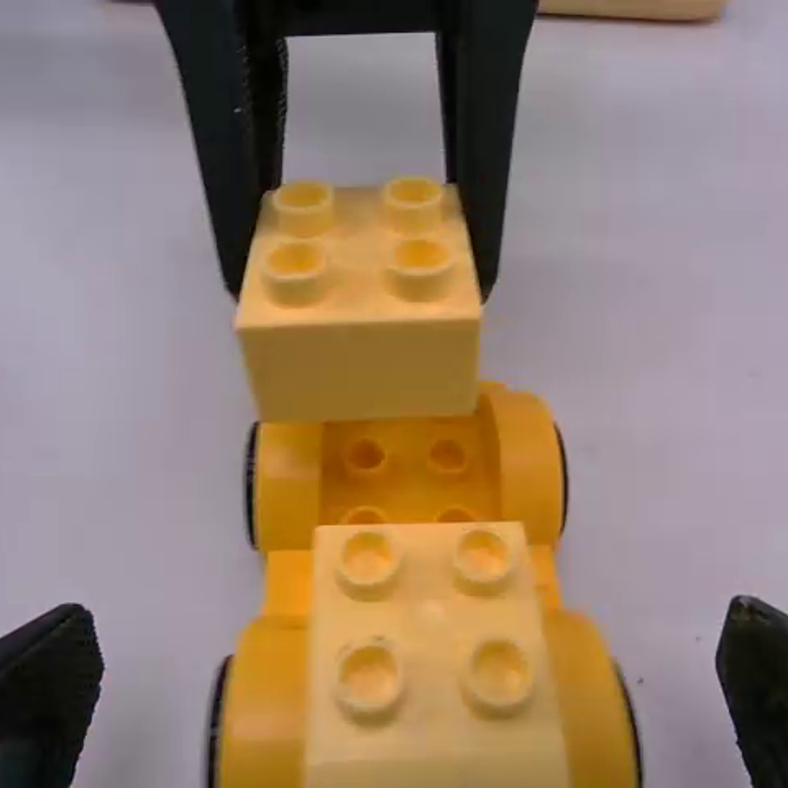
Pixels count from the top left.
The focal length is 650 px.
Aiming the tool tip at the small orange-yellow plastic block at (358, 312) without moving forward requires 1cm to the left and 5cm up.
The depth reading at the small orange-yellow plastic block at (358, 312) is 8cm.
